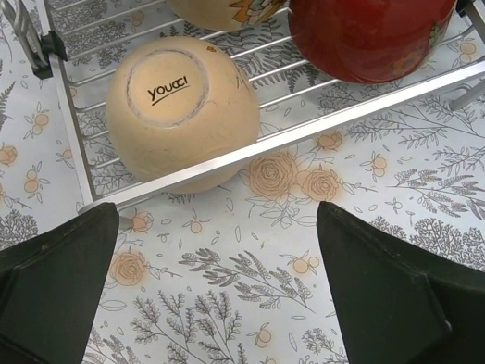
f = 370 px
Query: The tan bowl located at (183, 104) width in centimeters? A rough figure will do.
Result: Close to 9 centimetres.
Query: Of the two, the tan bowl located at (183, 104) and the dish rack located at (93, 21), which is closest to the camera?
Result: The tan bowl, by the look of it.
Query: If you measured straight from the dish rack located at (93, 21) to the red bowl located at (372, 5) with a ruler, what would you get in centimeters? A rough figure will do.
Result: 25 centimetres or so.
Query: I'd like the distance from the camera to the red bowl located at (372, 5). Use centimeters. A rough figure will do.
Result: Looks like 22 centimetres.
